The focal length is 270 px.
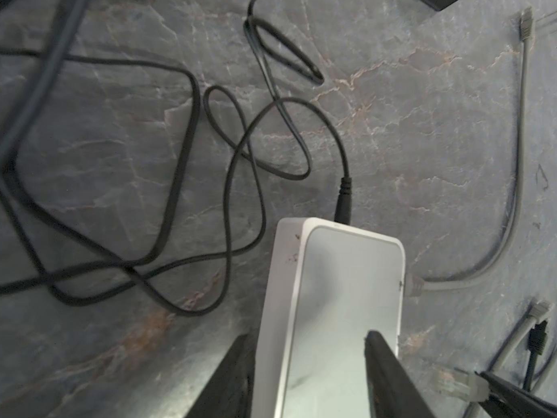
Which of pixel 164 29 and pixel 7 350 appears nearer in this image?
pixel 7 350

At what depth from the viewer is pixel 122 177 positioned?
101 millimetres

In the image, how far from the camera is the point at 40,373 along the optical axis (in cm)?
9.1

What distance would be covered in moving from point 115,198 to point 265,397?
88 millimetres

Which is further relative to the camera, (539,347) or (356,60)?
(539,347)

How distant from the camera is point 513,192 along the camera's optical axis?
0.27m

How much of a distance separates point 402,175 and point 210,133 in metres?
0.13

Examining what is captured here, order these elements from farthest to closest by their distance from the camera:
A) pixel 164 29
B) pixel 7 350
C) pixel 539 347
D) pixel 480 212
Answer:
1. pixel 539 347
2. pixel 480 212
3. pixel 164 29
4. pixel 7 350

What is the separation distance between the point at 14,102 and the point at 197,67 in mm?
57

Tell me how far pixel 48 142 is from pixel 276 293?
0.09m

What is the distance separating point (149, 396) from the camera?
105 millimetres

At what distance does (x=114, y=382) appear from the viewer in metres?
0.10

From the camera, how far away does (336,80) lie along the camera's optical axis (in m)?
0.15

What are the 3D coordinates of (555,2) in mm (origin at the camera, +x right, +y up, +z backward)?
(460, 321, -395)

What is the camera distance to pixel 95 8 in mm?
98

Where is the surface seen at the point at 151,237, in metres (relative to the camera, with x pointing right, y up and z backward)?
(-0.046, -0.009, -0.105)

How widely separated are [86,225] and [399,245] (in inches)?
5.33

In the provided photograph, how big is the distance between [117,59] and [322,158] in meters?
0.10

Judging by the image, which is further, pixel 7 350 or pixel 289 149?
pixel 289 149

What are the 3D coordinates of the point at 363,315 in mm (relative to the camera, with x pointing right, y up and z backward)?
(40, -46, -126)

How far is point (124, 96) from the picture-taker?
10.1 cm

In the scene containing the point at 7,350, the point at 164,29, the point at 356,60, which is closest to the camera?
the point at 7,350

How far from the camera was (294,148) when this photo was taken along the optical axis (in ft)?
0.45
